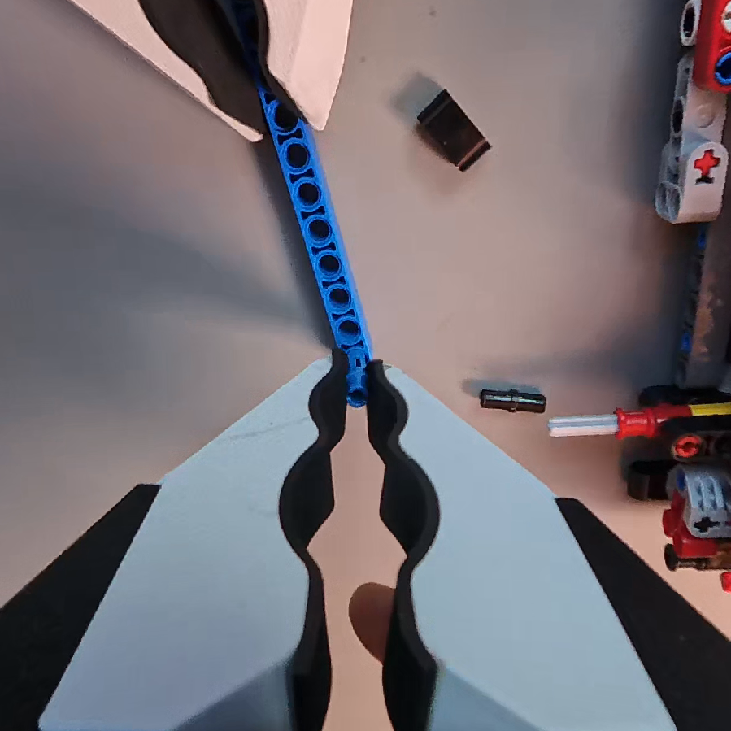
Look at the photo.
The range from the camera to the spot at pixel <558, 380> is 0.167 meters.
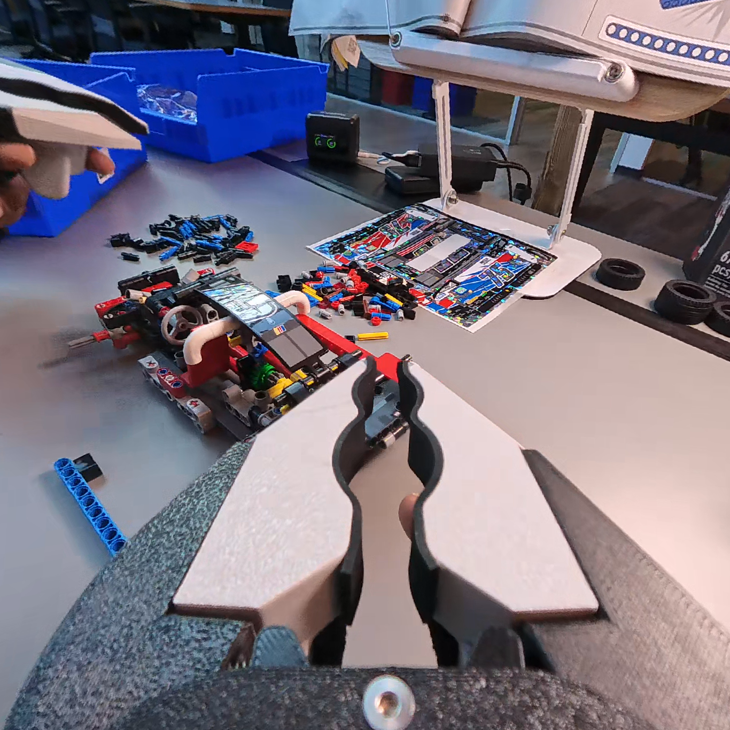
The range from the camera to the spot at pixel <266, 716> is 0.045 meters.
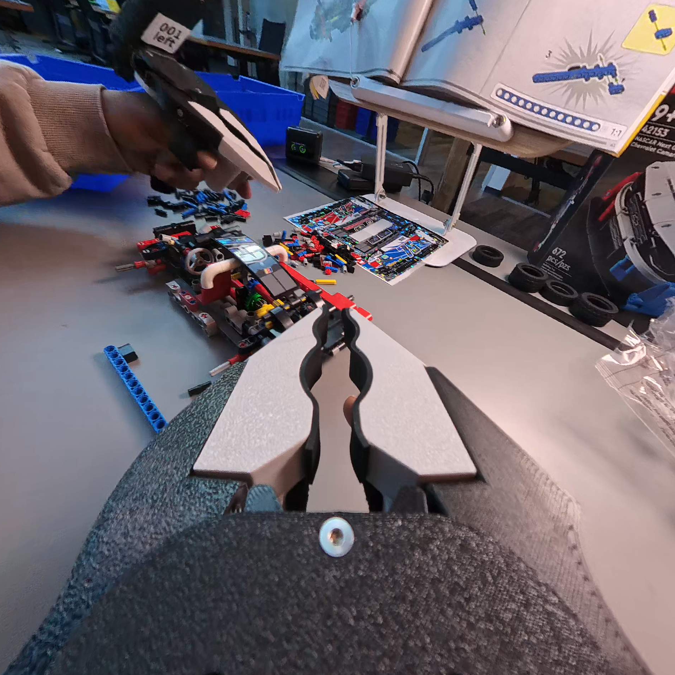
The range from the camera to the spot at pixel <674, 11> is 0.240 meters.
